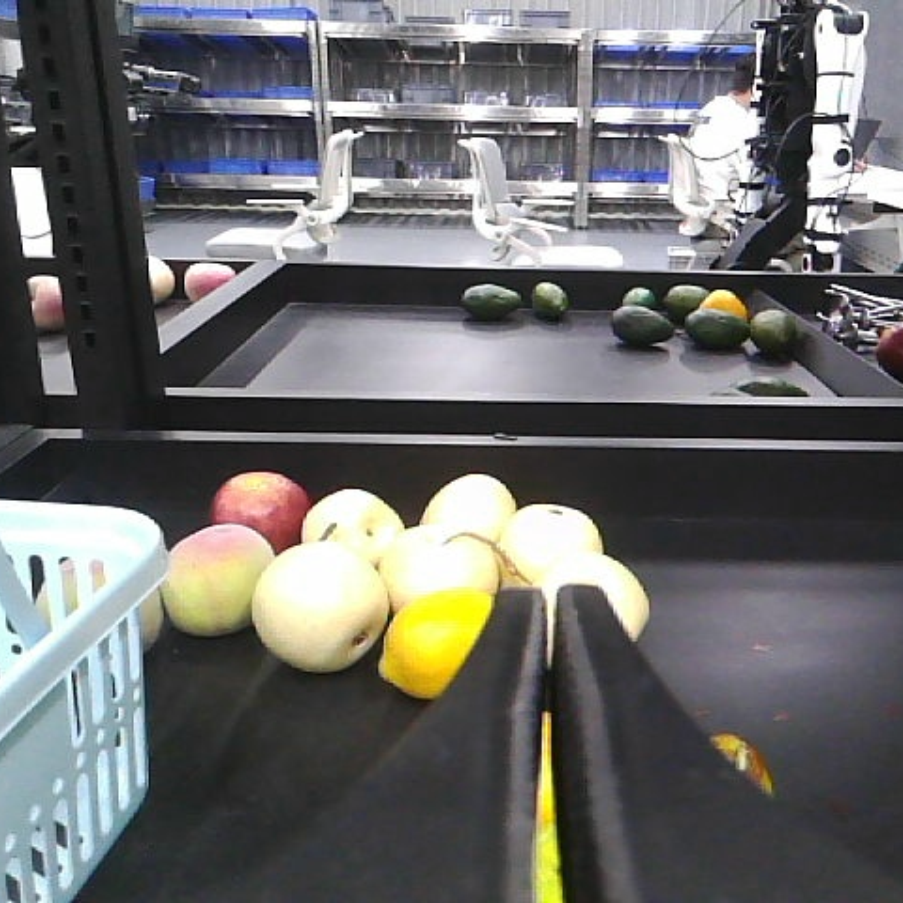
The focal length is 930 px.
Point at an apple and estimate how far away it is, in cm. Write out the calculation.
Pixel: (215, 565)
Edges: (192, 634), (233, 523)
Size in the image = sqrt((233 - 192)^2 + (634 - 523)^2) = 118 px
Physical size: about 8.1 cm
Distance = focal length * physical size / size in the image = 930 * 8.1 / 118 = 63.8 cm
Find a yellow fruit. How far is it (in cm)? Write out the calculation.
Pixel: (431, 634)
Edges: (403, 688), (456, 589)
Size in the image = sqrt((456 - 403)^2 + (688 - 589)^2) = 112 px
Physical size: about 6.7 cm
Distance = focal length * physical size / size in the image = 930 * 6.7 / 112 = 55.6 cm
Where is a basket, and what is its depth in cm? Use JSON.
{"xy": [44, 704], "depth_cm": 38.3}
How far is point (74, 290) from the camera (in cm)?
79.8
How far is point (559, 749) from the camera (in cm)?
10.3
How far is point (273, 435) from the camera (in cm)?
83.1
